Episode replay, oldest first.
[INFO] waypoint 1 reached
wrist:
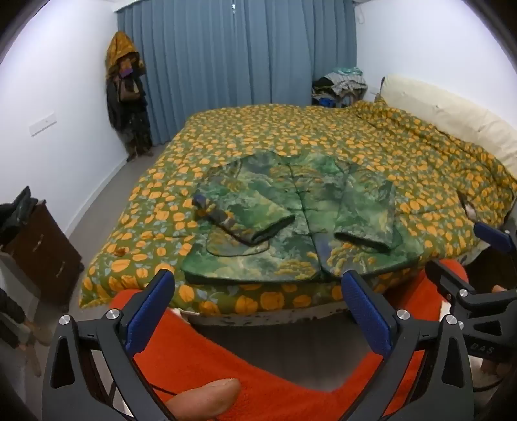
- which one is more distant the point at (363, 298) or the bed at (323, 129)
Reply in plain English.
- The farther one is the bed at (323, 129).
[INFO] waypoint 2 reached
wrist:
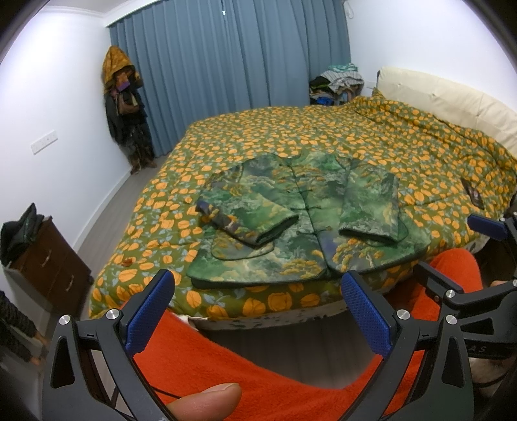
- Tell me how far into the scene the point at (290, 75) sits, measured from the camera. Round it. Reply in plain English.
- 83 inches or so.
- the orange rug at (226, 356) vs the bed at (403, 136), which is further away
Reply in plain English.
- The bed is further away.
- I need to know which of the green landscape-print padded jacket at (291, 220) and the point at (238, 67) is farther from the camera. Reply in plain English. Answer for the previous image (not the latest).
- The point at (238, 67) is deeper.
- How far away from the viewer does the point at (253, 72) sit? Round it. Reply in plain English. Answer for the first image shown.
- Maybe 82 inches.
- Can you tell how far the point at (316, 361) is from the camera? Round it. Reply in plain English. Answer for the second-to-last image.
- Looks like 24 inches.
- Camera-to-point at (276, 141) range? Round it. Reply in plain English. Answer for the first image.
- 39 inches from the camera.
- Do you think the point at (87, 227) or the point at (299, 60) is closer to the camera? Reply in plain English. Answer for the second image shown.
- It's the point at (87, 227).
